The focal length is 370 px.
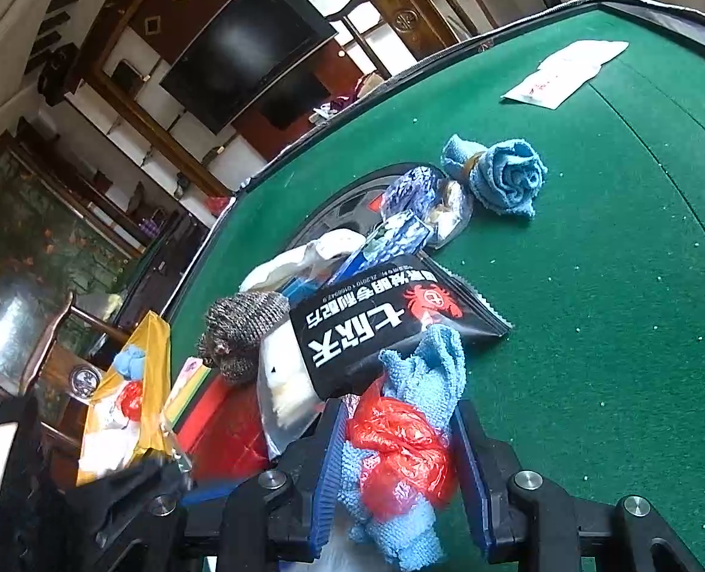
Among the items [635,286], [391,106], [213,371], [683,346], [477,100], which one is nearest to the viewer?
[683,346]

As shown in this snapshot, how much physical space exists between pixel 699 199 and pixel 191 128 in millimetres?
3156

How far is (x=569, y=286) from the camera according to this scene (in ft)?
0.491

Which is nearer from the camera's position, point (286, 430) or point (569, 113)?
point (286, 430)

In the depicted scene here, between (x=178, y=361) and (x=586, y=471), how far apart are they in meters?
0.463

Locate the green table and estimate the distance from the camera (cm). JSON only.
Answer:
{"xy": [673, 303], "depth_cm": 10.9}

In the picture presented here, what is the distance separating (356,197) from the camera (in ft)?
1.198

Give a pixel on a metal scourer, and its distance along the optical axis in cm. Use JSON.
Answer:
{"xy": [243, 327], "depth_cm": 21.1}

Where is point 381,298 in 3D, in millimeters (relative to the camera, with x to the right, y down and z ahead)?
(13, 6, 168)

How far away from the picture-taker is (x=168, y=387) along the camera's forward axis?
0.391 m

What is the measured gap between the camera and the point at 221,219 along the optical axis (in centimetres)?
75.6

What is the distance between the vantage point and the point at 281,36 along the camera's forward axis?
1.923 m

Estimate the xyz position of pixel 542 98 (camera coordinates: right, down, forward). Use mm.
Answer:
(159, -170, 265)

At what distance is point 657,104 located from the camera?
174mm

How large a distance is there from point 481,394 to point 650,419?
7.4cm

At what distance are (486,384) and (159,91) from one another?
10.393ft

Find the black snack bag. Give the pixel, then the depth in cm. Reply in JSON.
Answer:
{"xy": [378, 333], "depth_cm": 15.6}

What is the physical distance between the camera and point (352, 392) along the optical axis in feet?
0.489

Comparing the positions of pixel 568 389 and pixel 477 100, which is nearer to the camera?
pixel 568 389

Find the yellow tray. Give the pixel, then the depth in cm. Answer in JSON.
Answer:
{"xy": [153, 363], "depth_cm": 40.4}

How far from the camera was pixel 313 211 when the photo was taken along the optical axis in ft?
1.380
